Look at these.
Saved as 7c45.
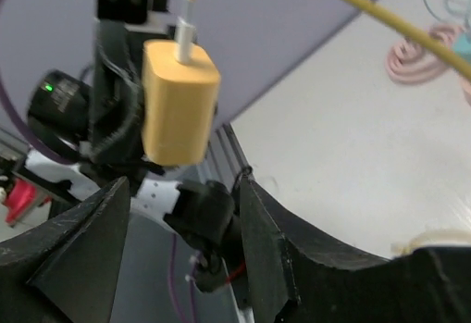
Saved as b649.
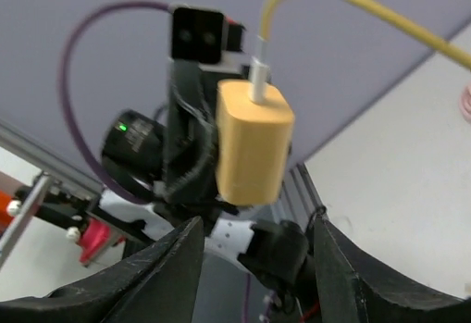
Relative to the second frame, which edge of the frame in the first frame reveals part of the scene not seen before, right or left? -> right
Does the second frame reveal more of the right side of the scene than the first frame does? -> no
